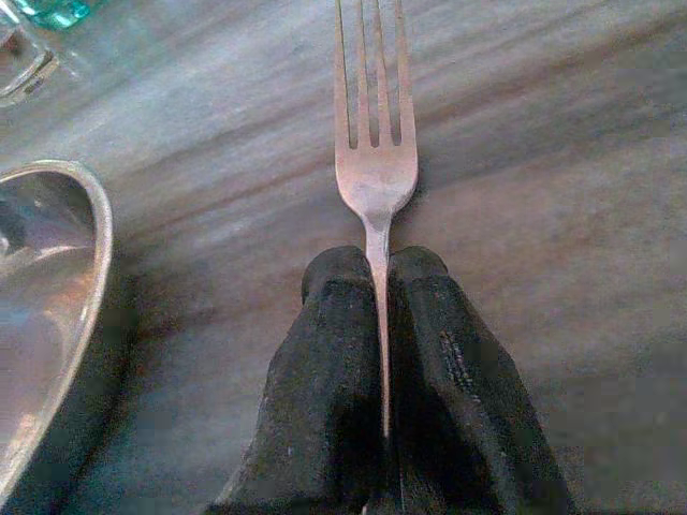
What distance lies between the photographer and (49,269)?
0.519 feet

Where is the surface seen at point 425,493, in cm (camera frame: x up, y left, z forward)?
(-3.7, -1.3, 6.8)

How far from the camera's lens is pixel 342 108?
5.54 inches

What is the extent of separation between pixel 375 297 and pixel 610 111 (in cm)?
7.2

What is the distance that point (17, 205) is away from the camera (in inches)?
6.06

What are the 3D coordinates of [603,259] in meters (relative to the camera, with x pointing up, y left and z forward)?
(-0.001, -0.051, 0.084)

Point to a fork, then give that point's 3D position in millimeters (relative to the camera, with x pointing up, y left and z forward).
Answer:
[375,161], at (26, -9, 123)

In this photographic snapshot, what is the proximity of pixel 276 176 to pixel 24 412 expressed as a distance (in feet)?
0.331

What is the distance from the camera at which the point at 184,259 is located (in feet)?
0.443

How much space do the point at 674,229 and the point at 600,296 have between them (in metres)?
0.020

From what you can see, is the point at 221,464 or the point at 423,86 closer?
the point at 221,464

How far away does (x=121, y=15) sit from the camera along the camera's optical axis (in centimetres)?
29.7

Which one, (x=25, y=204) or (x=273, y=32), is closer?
(x=25, y=204)

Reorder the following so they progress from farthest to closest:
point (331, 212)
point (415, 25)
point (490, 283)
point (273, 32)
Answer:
point (273, 32) > point (415, 25) > point (331, 212) > point (490, 283)

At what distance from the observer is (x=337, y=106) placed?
0.464 feet

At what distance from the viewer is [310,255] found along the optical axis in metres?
0.114

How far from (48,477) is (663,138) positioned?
0.149 meters

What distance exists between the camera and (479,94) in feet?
0.396
